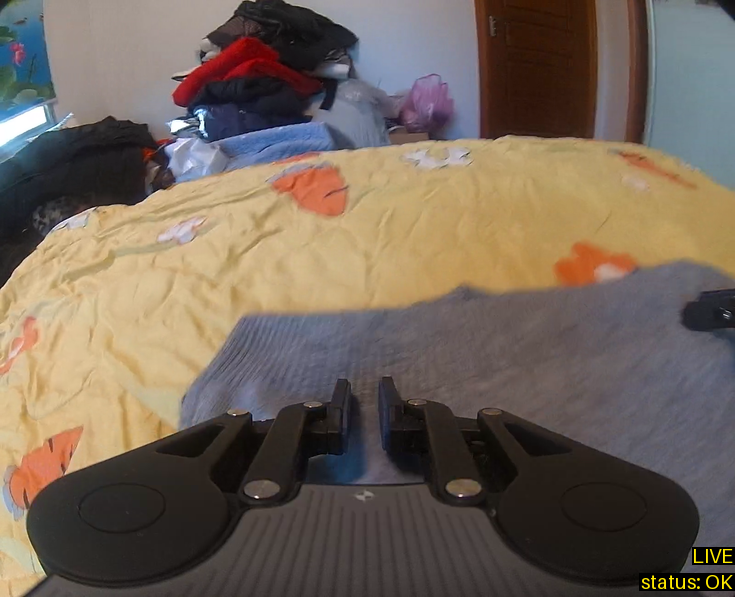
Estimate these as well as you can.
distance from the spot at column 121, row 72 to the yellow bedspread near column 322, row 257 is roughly 270.3 cm
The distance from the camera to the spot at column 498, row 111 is 183.4 cm.
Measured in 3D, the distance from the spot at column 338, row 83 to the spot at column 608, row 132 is 183.8 cm.
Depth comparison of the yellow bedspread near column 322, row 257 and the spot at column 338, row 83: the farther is the spot at column 338, row 83.
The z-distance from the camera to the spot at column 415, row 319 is 19.3 cm.
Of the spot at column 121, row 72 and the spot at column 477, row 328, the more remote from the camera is the spot at column 121, row 72.
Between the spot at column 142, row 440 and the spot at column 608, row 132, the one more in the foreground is the spot at column 142, row 440.
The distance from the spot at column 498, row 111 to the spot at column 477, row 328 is 222.0 cm.
